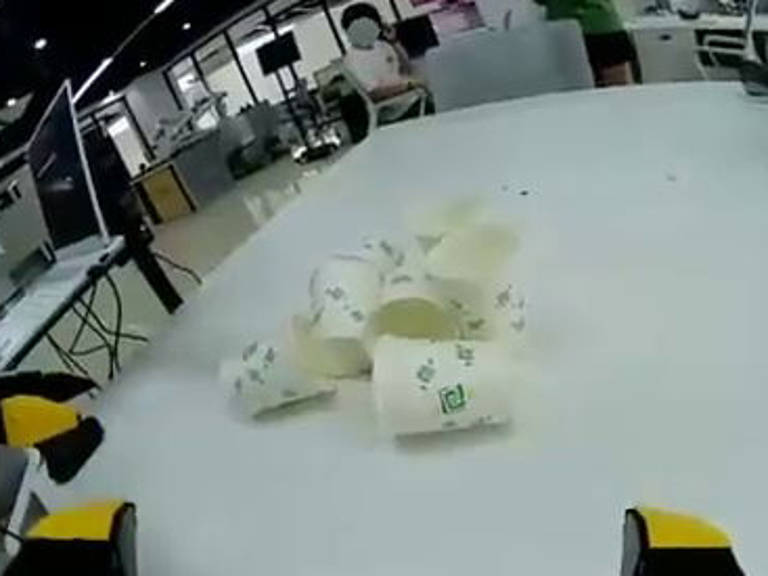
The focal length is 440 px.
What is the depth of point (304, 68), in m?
5.008
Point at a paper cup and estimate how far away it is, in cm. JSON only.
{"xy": [432, 384], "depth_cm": 26.3}
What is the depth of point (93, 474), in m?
0.394
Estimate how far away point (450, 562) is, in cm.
21.7
